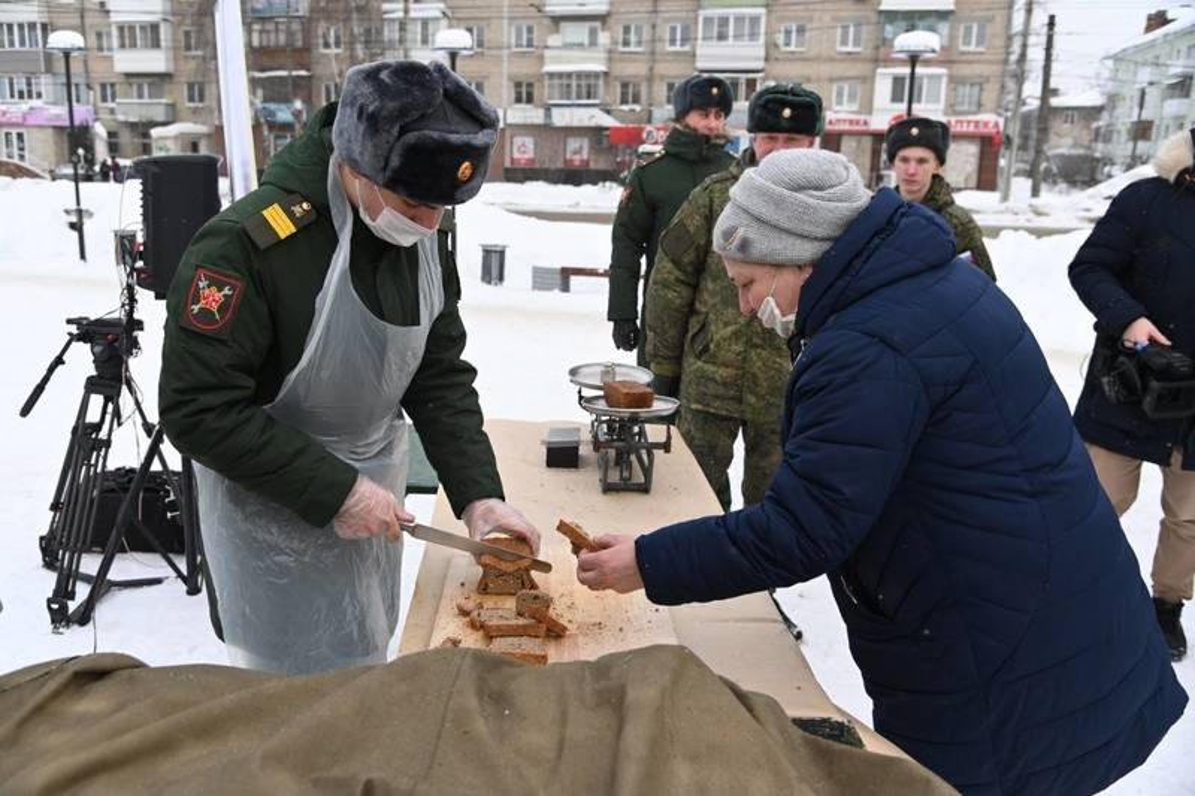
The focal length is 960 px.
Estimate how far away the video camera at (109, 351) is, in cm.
392.2
